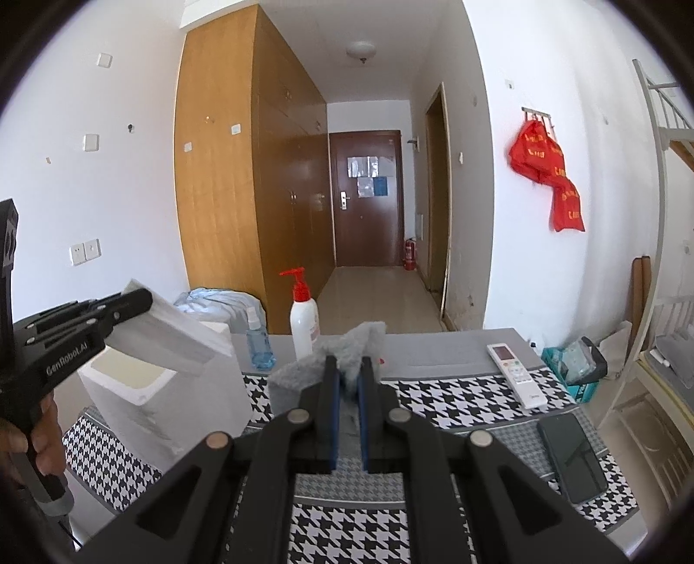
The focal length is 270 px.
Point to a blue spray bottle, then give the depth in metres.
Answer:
(258, 345), 0.478 metres

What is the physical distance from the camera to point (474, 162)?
1299mm

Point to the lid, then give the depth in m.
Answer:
(169, 334), 0.187 m

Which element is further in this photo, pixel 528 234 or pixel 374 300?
pixel 374 300

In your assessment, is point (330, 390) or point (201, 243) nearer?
point (330, 390)

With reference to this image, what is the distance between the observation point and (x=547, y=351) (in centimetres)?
134.9

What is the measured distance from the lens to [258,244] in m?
1.448

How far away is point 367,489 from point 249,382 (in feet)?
0.985

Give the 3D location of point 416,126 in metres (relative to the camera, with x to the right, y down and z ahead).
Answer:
(0.902, -2.228, 2.906)

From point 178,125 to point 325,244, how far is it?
236.7 centimetres

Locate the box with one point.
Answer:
(174,399)

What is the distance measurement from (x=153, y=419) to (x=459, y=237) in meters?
1.921

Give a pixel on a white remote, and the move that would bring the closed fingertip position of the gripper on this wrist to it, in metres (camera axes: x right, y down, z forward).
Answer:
[516,375], offset (0.296, 0.105, 0.253)

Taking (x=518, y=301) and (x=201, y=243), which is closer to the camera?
(x=518, y=301)

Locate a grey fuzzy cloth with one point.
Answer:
(351, 343)

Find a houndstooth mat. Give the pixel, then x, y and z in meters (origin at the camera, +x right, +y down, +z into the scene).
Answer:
(447, 399), at (0.162, 0.169, 0.387)

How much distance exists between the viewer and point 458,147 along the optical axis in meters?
1.527

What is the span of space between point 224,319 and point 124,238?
721mm

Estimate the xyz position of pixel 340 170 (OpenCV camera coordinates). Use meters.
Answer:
(-0.107, -1.799, 3.549)

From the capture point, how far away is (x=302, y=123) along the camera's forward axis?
85.27 inches

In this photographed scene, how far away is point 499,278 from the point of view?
125.7 centimetres

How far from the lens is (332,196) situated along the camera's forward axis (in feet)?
12.124

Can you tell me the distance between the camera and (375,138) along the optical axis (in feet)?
10.920
